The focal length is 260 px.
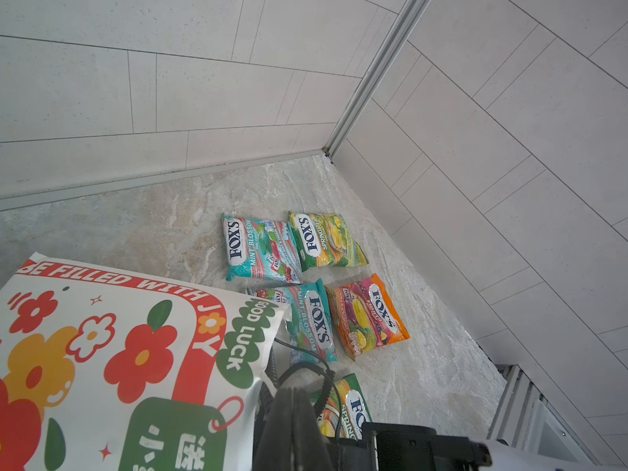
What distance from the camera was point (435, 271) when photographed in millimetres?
777

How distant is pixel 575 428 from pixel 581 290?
0.325 metres

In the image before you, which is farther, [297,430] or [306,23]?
[306,23]

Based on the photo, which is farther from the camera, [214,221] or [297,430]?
[214,221]

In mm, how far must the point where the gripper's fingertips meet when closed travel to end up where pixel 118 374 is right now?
90

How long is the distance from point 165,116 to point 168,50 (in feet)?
0.323

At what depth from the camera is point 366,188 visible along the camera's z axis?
2.829ft

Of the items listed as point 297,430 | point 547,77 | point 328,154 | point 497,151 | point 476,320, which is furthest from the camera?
point 328,154

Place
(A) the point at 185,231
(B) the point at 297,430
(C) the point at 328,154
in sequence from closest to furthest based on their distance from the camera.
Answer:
(B) the point at 297,430 < (A) the point at 185,231 < (C) the point at 328,154

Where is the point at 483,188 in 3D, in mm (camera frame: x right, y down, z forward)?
(385, -99, 649)

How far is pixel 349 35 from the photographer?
58.3 centimetres

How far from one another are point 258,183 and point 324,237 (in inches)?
7.65

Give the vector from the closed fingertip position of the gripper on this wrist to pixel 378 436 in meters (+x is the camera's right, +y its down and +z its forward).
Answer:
(0.062, 0.099, 0.123)

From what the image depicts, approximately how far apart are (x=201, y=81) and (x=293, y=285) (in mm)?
366

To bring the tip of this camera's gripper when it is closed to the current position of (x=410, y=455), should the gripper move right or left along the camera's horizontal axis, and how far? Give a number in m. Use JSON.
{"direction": "right", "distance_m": 0.081}

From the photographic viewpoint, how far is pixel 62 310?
142 mm

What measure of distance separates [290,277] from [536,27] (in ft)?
2.009

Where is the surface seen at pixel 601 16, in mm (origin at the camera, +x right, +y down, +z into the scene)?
(454, -324, 485)

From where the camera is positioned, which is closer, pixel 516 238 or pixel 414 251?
pixel 516 238

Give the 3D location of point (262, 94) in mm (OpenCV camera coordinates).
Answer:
(-108, -267, 542)

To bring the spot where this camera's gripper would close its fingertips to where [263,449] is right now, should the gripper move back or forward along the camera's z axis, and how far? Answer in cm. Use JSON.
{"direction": "back", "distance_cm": 2.7}

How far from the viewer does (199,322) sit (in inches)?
5.26

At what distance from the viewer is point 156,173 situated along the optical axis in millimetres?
497

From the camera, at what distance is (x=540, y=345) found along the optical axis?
65.1 centimetres

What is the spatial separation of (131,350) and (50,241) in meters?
0.356

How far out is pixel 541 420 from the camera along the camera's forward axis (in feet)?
2.048

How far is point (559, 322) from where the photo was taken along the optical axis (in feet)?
2.026
